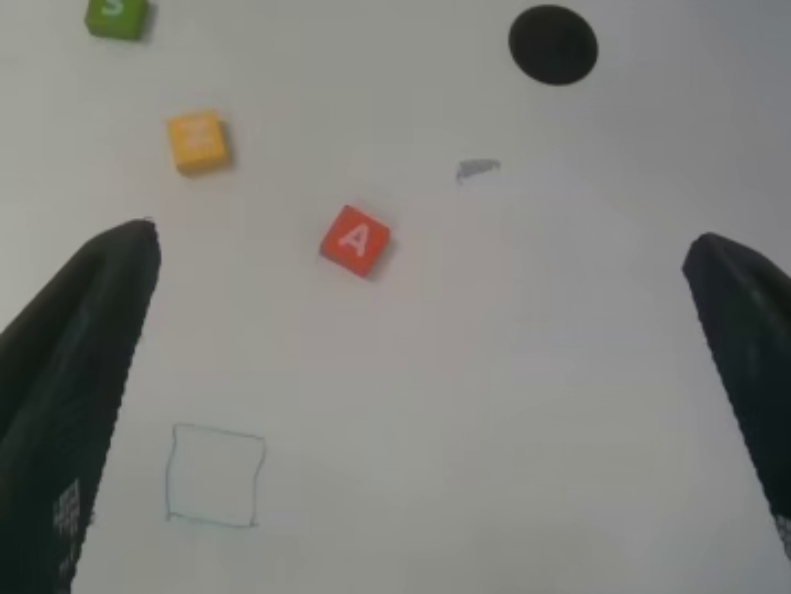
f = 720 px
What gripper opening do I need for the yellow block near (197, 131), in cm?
It's about 3.0 centimeters across.

